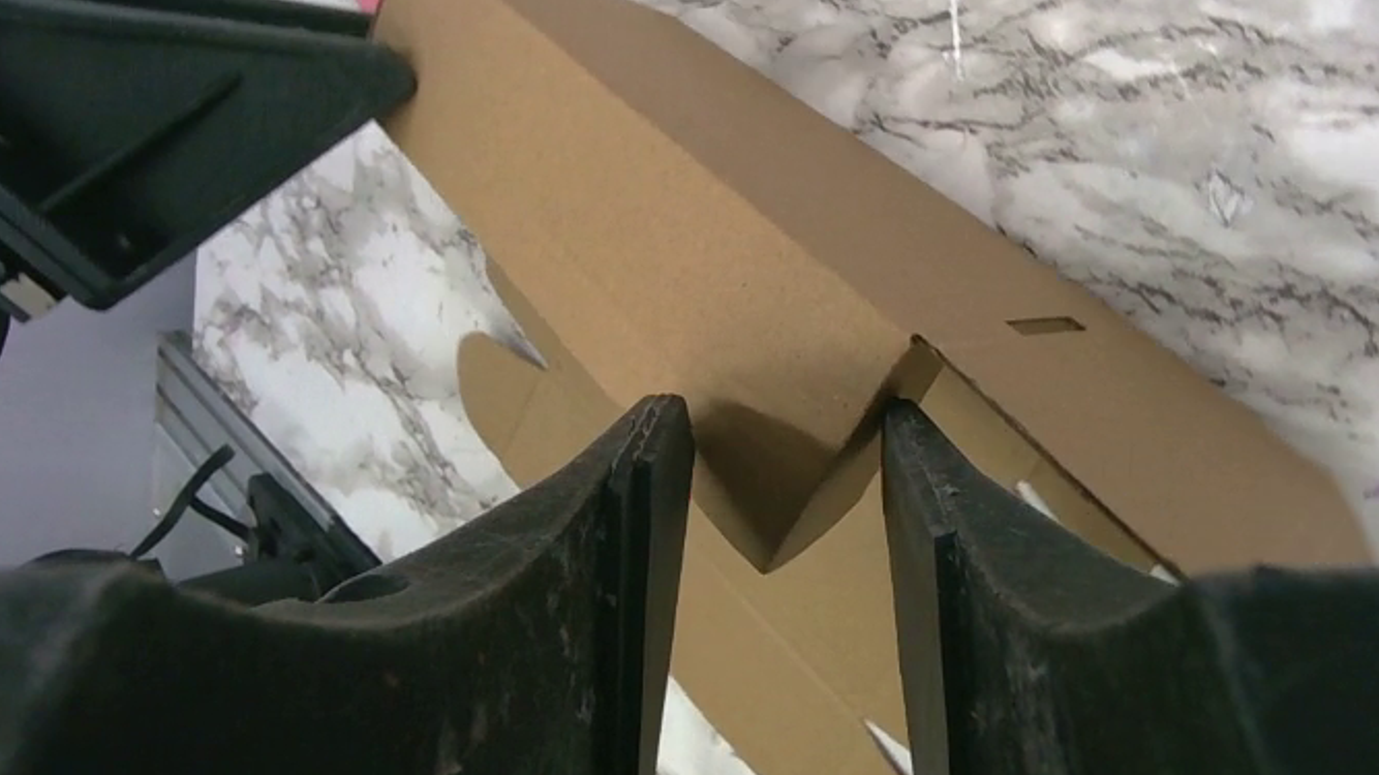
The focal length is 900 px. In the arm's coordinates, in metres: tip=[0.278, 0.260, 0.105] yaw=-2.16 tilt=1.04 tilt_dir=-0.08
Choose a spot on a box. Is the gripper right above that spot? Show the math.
Box: at (745, 271)
Where the gripper would land: (782, 416)
Offset right in the picture ≈ -0.006 m
Offset up in the picture ≈ 0.025 m
Picture right, in the arm's axes = (cos(yaw), sin(yaw)) = (cos(-2.16), sin(-2.16)) = (-0.556, -0.831)
Picture up, in the arm's axes = (-sin(yaw), cos(yaw)) = (0.831, -0.556)
Move = offset right × picture right + offset up × picture up = -0.006 × (-0.556, -0.831) + 0.025 × (0.831, -0.556) = (0.024, -0.009) m
Target = tip + move = (0.278, 0.260) + (0.024, -0.009) = (0.302, 0.251) m
Length of the move = √(0.024² + (-0.009)²) = 0.026 m
Lined up (within 0.02 m)? 0.026 ≥ 0.02, so no
